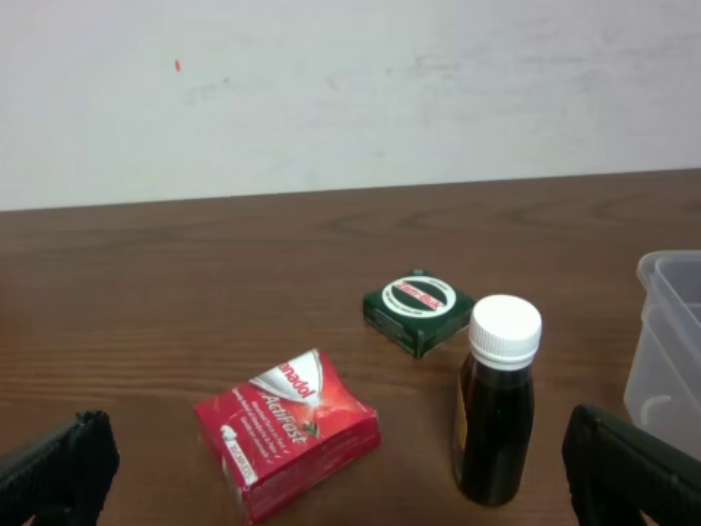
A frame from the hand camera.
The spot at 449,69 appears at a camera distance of 0.549 meters.
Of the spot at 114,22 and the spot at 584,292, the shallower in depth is the spot at 584,292.
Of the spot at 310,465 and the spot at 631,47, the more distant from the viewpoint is the spot at 631,47.
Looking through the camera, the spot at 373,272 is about 0.454 meters away.
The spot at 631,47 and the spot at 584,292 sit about 0.314 meters from each other.
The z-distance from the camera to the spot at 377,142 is 0.594 meters.
